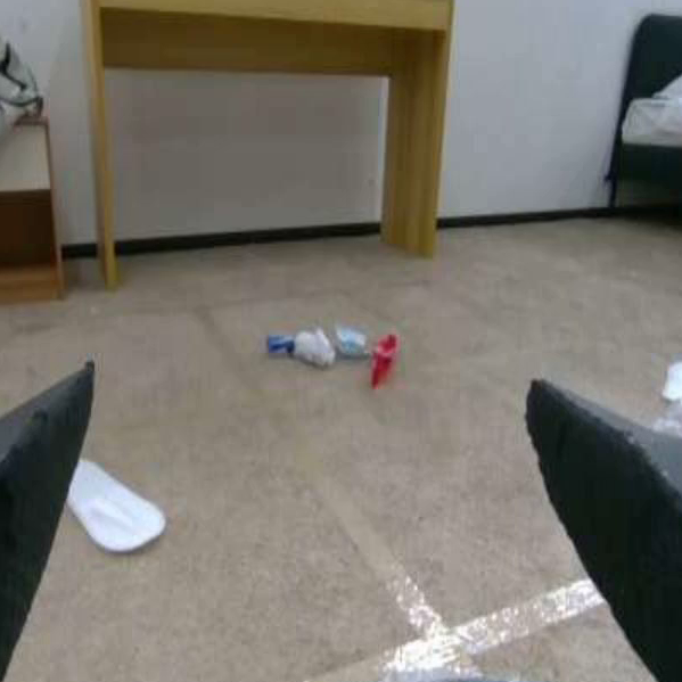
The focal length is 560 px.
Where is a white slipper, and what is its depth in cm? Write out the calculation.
Pixel: (122, 522)
Endpoints: (91, 538), (127, 487)
Span in the image = √((127 − 91)² + (538 − 487)²) = 62 px
Real span ≈ 10.2 cm
Distance = focal length × real span / span in the image = 560 × 10.2 / 62 = 92.1 cm
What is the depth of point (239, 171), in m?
2.465
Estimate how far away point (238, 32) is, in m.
2.181
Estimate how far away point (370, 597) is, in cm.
75.6
